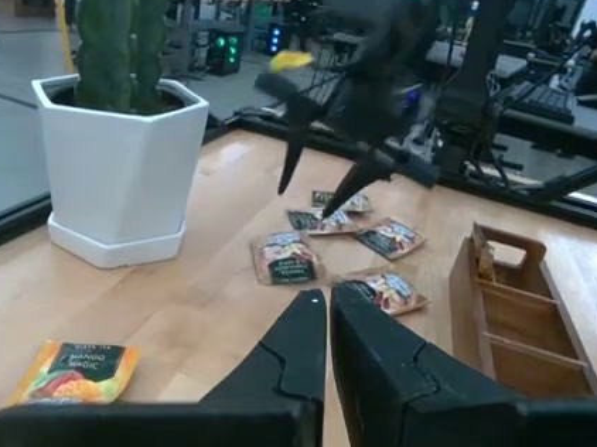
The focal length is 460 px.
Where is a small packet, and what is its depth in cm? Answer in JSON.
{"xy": [385, 236], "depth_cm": 52.6}
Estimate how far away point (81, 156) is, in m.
0.346
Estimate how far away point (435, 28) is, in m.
0.376
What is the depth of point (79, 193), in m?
0.364
